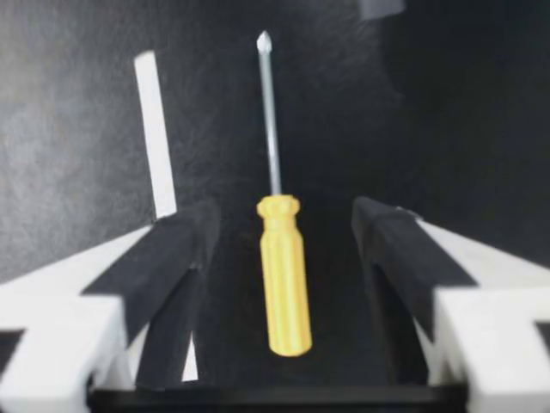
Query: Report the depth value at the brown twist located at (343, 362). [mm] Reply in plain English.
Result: The camera can't see the brown twist from here.
